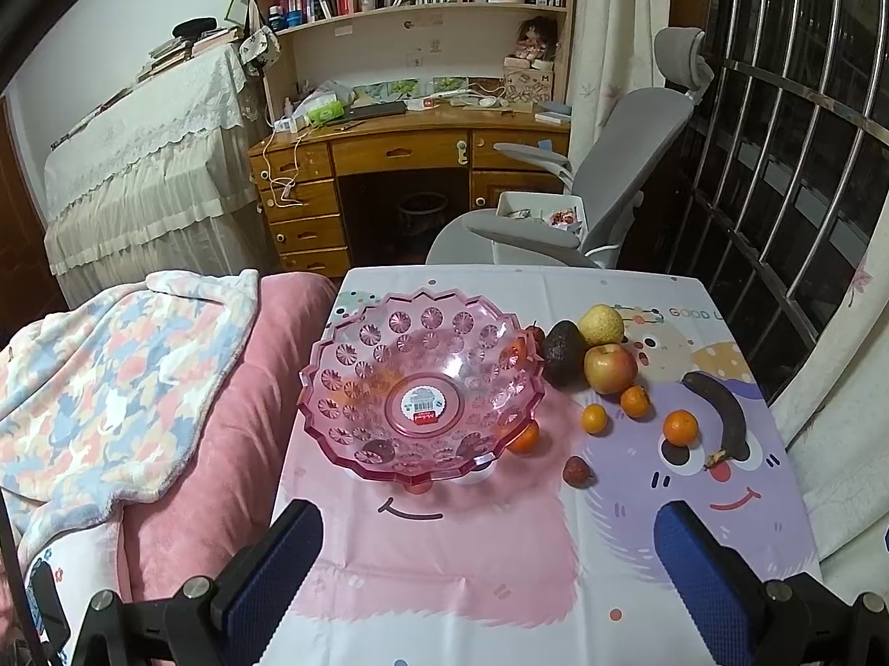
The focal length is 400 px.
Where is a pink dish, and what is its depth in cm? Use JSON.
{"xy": [420, 387], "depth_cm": 50.2}
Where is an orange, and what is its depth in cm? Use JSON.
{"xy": [680, 431], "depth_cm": 43.5}
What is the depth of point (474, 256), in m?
1.030
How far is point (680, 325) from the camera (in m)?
0.589
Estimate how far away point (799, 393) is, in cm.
41.2
